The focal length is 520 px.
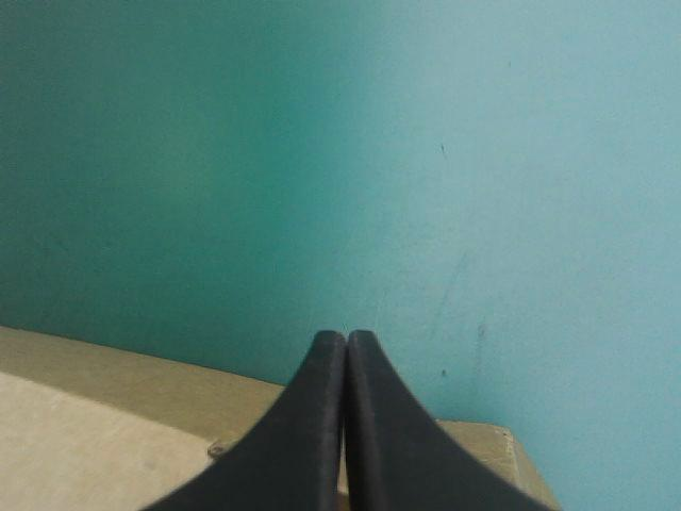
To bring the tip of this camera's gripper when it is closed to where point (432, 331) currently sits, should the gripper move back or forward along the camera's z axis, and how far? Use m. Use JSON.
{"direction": "forward", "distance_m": 0.244}

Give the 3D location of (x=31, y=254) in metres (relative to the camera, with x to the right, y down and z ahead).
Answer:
(-0.267, 0.021, 0.460)

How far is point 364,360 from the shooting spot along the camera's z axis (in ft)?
0.334

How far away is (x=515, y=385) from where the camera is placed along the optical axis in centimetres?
34.4

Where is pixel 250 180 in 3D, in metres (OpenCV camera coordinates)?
(-0.074, -0.042, 0.438)

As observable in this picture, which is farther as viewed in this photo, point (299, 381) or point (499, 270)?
point (499, 270)

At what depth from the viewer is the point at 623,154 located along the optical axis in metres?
0.376

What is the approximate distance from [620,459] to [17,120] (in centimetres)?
57.1

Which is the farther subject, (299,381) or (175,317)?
(175,317)

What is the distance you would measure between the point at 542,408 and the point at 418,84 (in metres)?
0.260

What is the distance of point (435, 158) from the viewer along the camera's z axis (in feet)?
1.337

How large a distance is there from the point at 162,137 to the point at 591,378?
15.24 inches

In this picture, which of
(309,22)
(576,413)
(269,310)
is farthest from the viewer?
(309,22)

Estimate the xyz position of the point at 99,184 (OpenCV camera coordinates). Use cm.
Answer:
(-21.2, -4.1, 46.8)

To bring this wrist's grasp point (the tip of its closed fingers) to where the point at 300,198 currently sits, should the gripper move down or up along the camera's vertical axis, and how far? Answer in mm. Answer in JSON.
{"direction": "up", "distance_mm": 58}

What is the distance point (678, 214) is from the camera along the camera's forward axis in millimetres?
355

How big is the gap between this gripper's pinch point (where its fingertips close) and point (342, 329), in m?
0.262

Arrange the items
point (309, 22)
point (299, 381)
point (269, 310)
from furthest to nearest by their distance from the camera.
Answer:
point (309, 22) → point (269, 310) → point (299, 381)

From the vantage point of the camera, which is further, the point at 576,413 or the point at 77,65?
the point at 77,65

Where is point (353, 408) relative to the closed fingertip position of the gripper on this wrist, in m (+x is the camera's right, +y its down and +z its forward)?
(0.001, 0.000, -0.027)

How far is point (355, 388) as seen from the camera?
9.4cm

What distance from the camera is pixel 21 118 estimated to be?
0.511 meters

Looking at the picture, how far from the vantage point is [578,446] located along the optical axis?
1.071 ft

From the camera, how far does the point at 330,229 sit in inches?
16.07

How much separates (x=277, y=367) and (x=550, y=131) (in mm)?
267

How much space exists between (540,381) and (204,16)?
0.430 metres

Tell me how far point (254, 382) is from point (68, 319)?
176 mm
